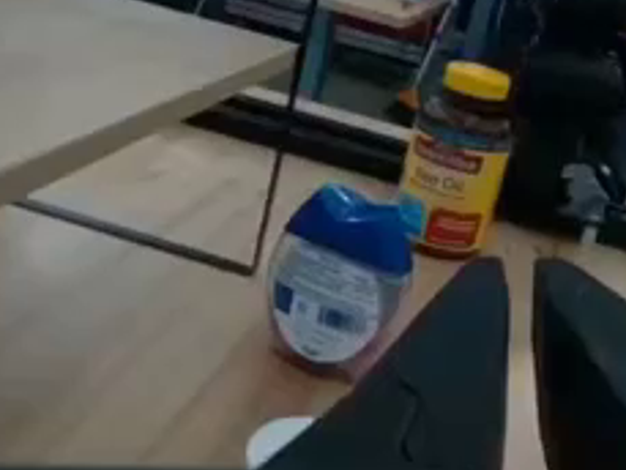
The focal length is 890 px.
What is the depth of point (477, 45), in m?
2.769
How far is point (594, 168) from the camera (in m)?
0.759
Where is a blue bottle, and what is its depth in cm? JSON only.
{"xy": [334, 274], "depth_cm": 43.7}
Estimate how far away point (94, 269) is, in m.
0.502
